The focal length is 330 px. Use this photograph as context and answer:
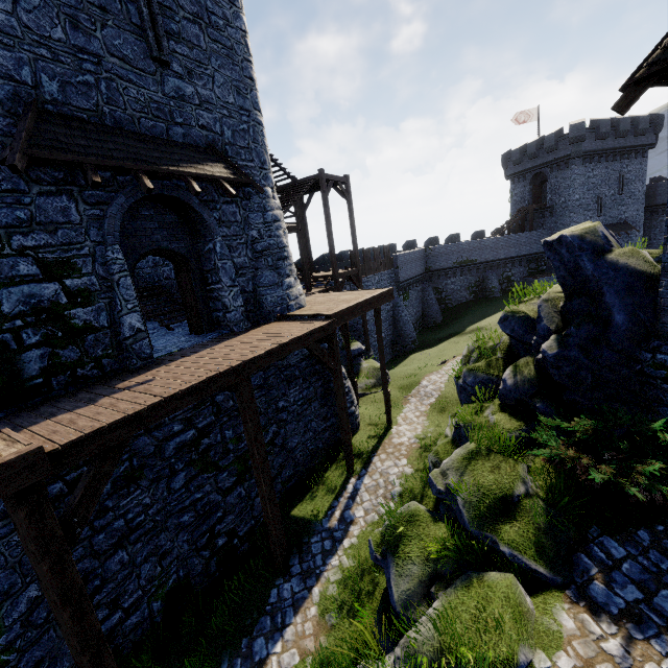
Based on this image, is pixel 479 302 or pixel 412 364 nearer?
pixel 412 364

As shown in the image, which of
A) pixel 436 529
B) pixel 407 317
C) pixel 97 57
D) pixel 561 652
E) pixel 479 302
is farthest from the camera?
pixel 479 302

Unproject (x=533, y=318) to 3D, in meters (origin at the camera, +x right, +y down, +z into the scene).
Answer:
(6.04, -0.46, 10.09)

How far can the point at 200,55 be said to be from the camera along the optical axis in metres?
9.88

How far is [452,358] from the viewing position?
74.8 feet

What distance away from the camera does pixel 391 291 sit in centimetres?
1473

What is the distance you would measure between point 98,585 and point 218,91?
13.2 meters

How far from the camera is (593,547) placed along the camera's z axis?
556 cm

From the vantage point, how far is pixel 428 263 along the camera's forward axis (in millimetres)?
37469

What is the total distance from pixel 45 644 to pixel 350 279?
69.1 ft

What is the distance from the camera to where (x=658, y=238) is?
4178 cm

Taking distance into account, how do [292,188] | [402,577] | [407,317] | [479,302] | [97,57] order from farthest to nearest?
[479,302] → [407,317] → [292,188] → [97,57] → [402,577]

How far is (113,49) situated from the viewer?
7.91 metres

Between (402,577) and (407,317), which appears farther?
(407,317)

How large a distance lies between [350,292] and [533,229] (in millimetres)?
38425

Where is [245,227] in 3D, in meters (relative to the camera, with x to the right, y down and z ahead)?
(-3.01, -3.65, 11.38)

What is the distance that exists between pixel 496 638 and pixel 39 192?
1108 centimetres

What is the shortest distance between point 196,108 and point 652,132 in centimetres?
4950

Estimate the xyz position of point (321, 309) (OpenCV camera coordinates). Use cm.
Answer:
(-43, -88, 1194)

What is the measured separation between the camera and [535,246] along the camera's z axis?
132 ft

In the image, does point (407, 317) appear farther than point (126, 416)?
Yes

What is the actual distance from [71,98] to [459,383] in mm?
12847

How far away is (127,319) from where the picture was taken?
804 cm
